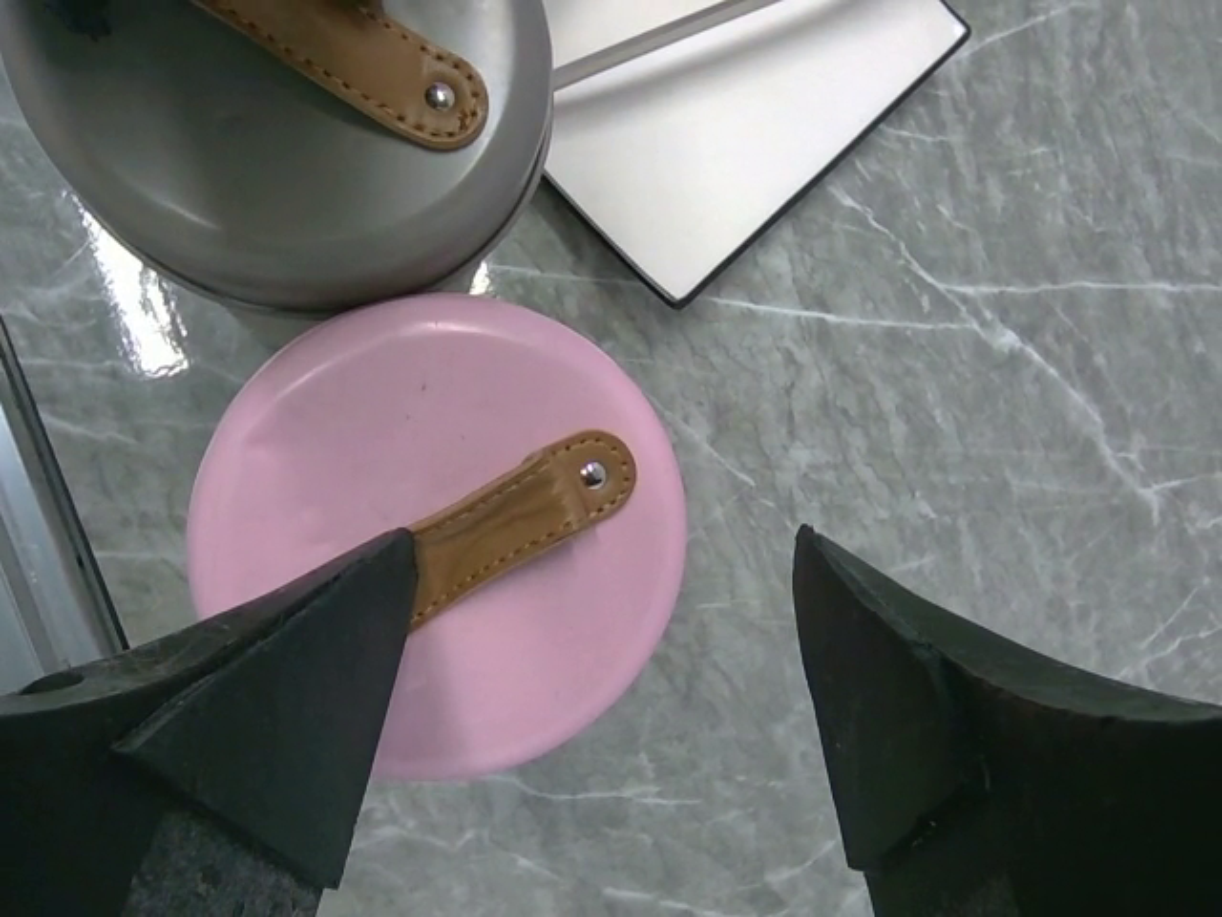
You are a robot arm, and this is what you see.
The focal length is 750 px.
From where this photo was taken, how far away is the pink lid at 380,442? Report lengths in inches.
6.0 inches.
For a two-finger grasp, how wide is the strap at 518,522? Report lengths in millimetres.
18 millimetres.
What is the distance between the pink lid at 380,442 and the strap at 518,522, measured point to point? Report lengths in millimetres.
32 millimetres.
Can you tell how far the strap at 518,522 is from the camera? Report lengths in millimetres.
152 millimetres.
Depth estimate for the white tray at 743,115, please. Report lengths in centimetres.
34.1 centimetres.
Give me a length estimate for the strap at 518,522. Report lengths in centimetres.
5.1 centimetres.
